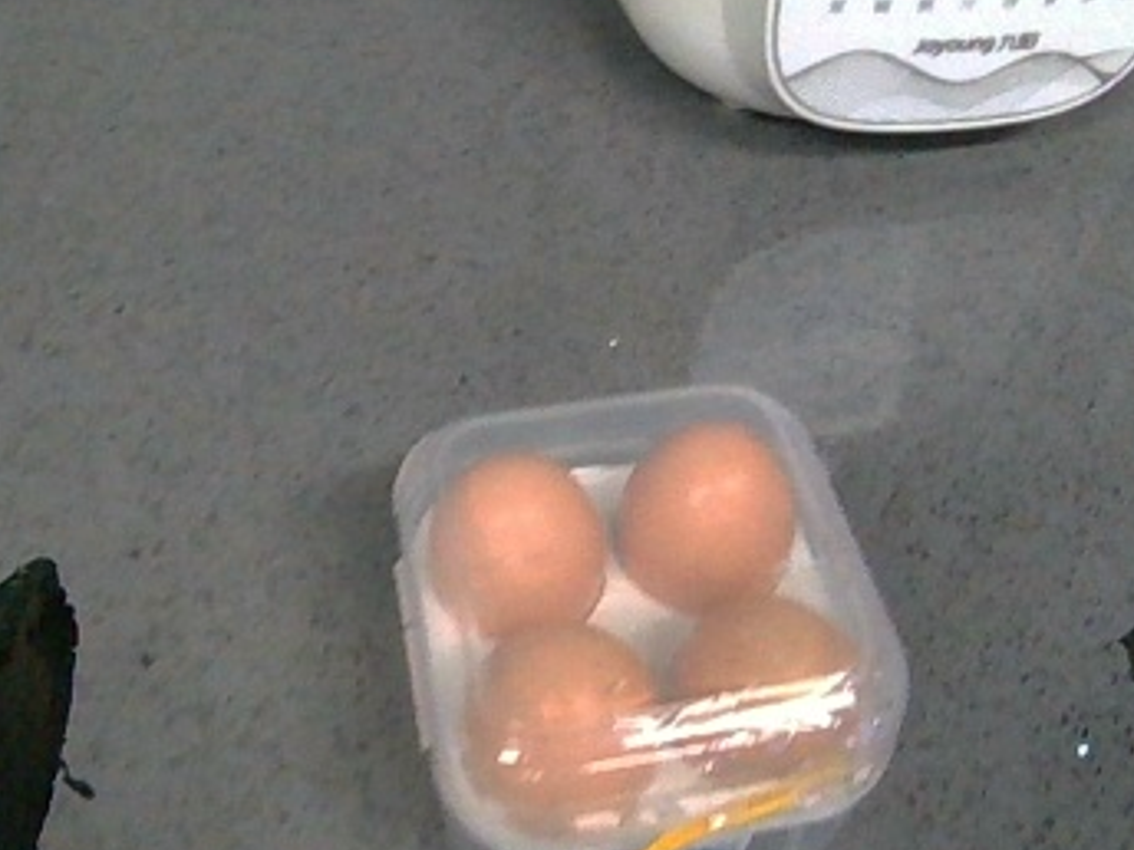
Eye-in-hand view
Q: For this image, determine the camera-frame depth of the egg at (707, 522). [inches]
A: 11.8
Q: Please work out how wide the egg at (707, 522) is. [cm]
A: 4.0
